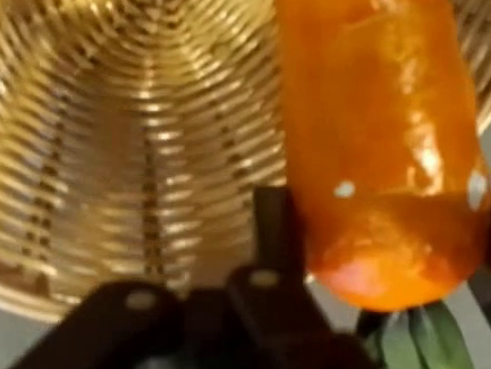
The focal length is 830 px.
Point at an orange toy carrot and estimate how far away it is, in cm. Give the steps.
Pixel: (378, 91)
Edges: (279, 34), (452, 10)
Apparent size = √((452 - 279)² + (34 - 10)²) = 175 px
True size ≈ 3.1 cm
Distance = focal length × true size / apparent size = 830 × 3.1 / 175 = 14.7 cm
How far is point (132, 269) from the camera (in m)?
0.199
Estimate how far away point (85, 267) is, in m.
0.192
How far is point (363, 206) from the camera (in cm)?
14.9
